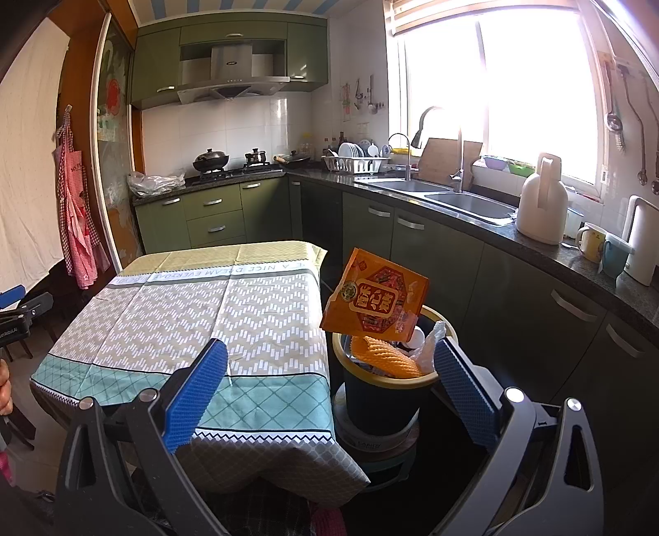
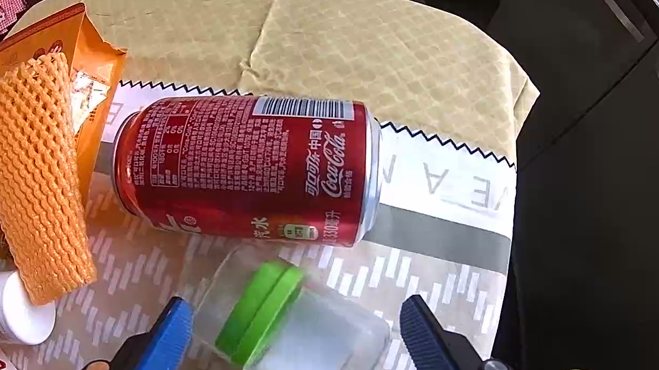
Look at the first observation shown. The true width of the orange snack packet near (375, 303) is 11 centimeters.
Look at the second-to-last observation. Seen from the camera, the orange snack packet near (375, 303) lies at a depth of 36 centimeters.
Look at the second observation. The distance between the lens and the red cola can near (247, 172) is 12 centimeters.
